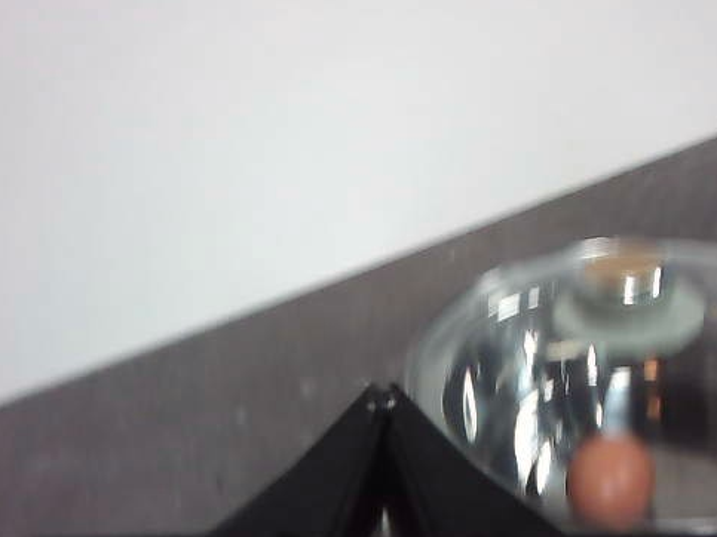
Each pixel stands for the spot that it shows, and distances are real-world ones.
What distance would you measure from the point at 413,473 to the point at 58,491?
580mm

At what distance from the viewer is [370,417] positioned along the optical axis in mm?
112

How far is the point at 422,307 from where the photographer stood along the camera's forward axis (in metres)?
0.689

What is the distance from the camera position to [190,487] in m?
0.547

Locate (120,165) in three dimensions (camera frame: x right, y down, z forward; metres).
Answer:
(-0.239, -0.104, 0.692)

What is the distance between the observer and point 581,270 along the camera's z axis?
322 millimetres

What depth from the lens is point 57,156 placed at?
0.670m

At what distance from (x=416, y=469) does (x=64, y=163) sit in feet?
2.184

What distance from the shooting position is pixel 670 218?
28.37 inches

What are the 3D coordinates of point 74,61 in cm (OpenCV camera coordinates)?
(-26.4, -19.4, 64.3)

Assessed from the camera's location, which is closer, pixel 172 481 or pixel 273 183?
pixel 172 481

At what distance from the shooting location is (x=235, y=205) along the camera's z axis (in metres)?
0.746

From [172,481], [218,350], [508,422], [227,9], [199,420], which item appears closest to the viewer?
[508,422]

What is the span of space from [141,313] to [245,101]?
26.4 cm

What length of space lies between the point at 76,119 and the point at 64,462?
0.321m

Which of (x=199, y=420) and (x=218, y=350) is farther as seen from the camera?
(x=218, y=350)

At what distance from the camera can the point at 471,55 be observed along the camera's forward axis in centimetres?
75.8

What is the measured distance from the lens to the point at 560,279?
425 mm

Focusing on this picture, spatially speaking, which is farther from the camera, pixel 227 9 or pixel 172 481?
pixel 227 9

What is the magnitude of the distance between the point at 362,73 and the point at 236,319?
0.307 metres

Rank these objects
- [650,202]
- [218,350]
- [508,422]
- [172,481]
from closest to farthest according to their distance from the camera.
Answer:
[508,422] < [172,481] < [218,350] < [650,202]

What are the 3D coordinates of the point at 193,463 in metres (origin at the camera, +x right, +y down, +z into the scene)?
(-0.138, 0.164, 0.570)

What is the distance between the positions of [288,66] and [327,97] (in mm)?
53
